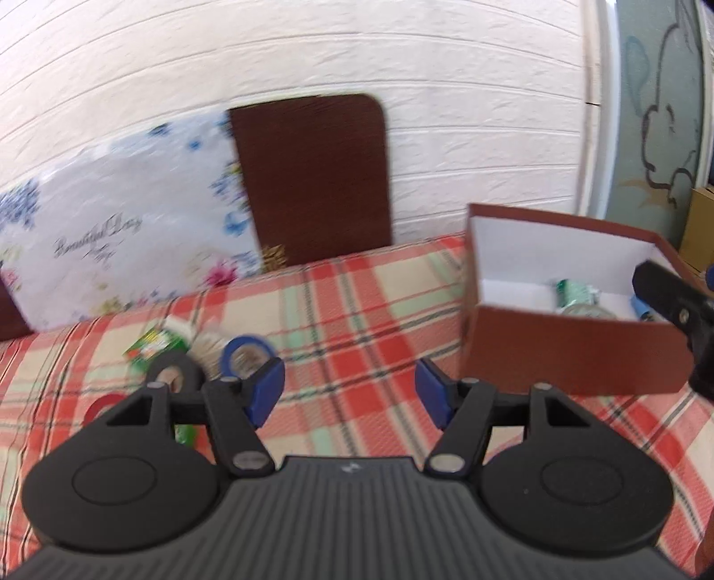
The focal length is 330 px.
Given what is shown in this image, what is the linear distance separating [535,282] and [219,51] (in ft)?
1.611

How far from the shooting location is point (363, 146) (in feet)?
1.358

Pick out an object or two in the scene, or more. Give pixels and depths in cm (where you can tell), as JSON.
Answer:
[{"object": "dark brown board", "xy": [313, 179], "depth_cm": 42.0}, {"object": "floral board", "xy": [121, 241], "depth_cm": 38.0}, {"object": "clear tape roll", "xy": [585, 310]}, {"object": "plaid cloth", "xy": [357, 321], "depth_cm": 36.0}, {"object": "red roll", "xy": [101, 408]}, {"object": "brown box", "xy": [571, 353], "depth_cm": 21.2}]

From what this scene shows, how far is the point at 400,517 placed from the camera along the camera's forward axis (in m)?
0.046

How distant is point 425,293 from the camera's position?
0.382m

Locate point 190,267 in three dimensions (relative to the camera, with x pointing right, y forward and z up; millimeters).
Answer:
(-221, 432, 30)

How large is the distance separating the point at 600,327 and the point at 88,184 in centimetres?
56.7

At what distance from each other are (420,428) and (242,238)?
328 mm

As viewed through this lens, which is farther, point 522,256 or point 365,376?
point 522,256

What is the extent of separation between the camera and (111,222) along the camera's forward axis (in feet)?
1.189

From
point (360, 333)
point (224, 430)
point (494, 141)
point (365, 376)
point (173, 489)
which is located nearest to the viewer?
point (173, 489)

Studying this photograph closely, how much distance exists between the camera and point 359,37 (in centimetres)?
35.0

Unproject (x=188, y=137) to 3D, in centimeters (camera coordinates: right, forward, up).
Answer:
(-19.7, 34.6, 18.7)

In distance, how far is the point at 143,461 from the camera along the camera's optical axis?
0.053 metres

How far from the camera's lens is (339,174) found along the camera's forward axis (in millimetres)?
426

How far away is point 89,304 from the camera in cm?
40.7

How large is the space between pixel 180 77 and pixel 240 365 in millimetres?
353

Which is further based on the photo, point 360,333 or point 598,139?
point 598,139
